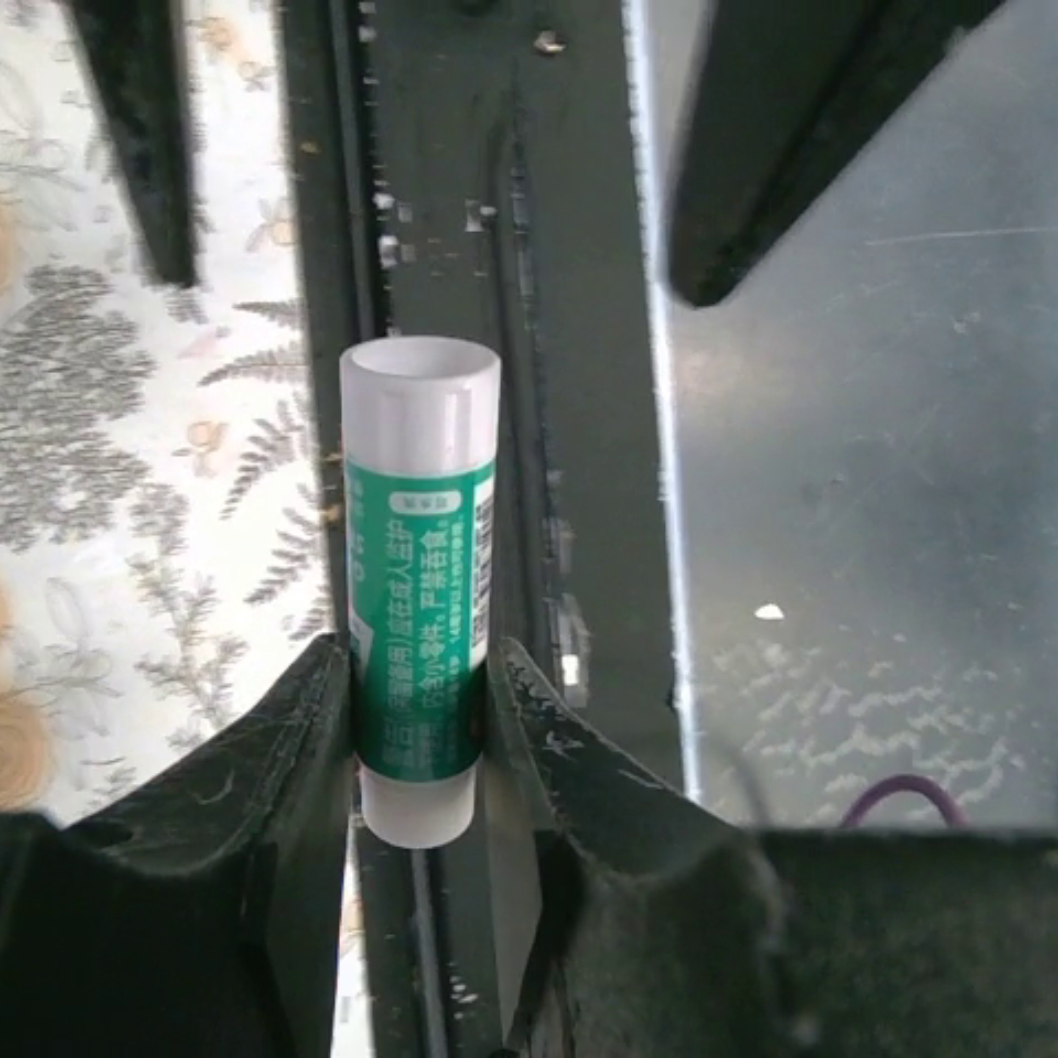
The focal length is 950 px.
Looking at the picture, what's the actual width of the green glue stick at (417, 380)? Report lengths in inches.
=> 0.7 inches
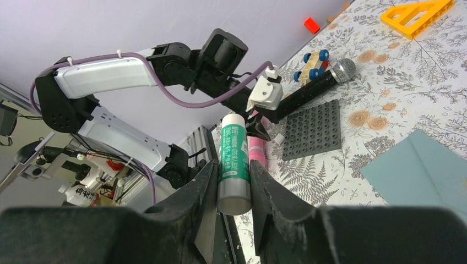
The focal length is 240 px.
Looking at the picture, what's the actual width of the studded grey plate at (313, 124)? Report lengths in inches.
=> 4.9 inches
